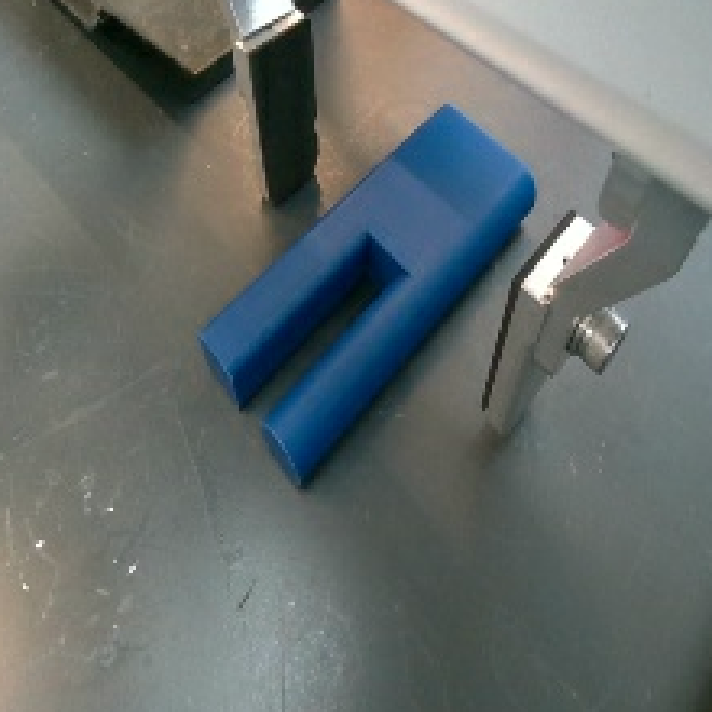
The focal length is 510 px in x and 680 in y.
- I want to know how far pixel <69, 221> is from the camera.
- Close to 16.6 cm.
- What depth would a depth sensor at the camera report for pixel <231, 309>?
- It's 13.2 cm away.
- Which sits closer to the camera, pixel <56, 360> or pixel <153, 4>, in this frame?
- Pixel <56, 360> is closest.
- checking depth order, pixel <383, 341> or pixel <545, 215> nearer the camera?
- Looks like pixel <383, 341>.
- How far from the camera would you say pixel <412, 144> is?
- Its depth is about 15.9 cm.
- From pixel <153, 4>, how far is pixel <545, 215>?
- I'd say 16.4 cm.
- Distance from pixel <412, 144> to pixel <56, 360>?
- I'd say 11.6 cm.
